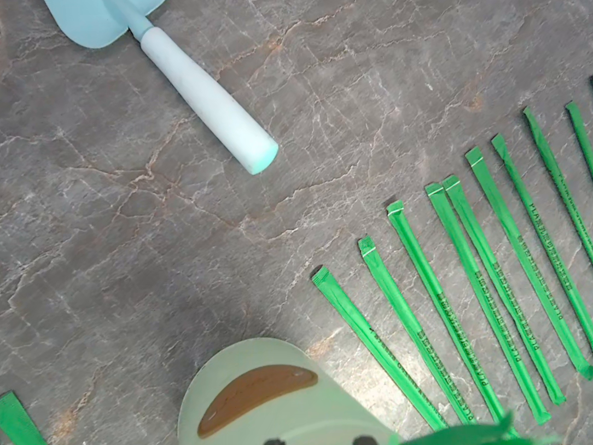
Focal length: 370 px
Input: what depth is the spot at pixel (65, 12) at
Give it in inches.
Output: Around 9.2 in.
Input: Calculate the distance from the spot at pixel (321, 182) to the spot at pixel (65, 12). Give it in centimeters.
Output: Around 18.4 cm.
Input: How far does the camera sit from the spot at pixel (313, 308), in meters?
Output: Close to 0.271 m.
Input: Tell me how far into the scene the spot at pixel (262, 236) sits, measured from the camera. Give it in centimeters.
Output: 26.5 cm.
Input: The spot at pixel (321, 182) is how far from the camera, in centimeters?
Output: 28.0 cm or so.
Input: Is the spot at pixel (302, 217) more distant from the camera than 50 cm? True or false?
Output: false
